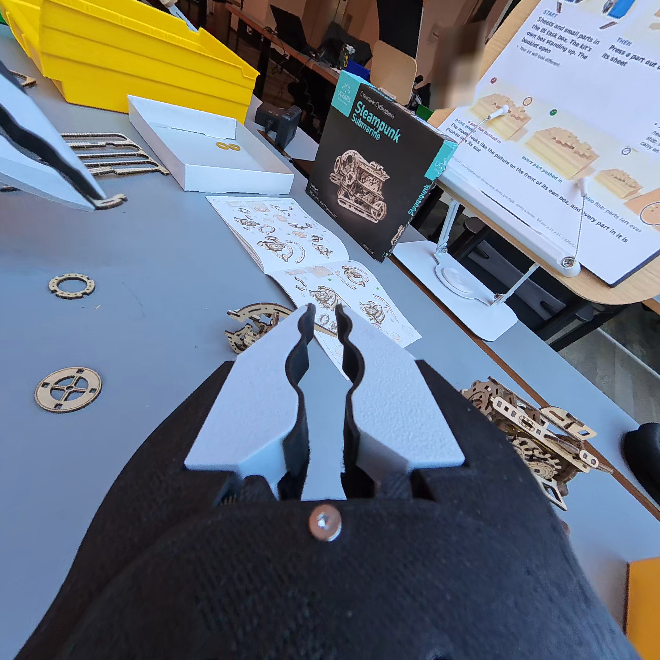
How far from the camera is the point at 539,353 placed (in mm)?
445

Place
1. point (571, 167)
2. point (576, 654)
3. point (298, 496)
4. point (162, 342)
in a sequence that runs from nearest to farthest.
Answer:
point (576, 654), point (298, 496), point (162, 342), point (571, 167)

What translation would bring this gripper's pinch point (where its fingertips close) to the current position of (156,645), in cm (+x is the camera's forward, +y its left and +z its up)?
(-11.5, 2.2, -5.6)

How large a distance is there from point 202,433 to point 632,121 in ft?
1.51

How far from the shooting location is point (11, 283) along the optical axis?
19.7 cm

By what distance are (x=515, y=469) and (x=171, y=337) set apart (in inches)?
9.04

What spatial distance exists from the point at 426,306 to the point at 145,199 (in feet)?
1.23

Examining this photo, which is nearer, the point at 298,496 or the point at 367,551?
the point at 367,551

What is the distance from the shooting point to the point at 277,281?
0.31 metres

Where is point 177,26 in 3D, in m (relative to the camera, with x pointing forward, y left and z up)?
(0.517, 0.284, 0.567)

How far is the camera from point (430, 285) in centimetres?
43.9

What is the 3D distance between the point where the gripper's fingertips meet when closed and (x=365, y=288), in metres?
0.21

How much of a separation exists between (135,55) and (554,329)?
1.43 meters

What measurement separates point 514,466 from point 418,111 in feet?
7.59

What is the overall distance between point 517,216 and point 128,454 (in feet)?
1.41

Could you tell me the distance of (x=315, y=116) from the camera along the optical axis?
7.189 ft

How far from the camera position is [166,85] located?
1.380 ft

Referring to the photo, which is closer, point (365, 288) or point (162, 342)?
point (162, 342)

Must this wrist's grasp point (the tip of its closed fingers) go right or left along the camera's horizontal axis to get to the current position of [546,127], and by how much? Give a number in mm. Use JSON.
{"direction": "right", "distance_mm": 249}

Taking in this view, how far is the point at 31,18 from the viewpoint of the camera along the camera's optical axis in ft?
1.33

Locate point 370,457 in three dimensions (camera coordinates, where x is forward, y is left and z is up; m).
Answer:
(0.070, -0.010, -0.032)

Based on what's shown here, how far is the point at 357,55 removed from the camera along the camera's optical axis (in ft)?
8.34

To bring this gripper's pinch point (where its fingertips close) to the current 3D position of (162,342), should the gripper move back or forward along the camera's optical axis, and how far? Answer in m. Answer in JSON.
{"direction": "forward", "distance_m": 0.059}

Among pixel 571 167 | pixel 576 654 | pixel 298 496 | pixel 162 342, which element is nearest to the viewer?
pixel 576 654

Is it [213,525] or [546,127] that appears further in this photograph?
[546,127]

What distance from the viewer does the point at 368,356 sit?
0.318 feet

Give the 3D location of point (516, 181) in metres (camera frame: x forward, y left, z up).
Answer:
(0.331, -0.223, 0.178)
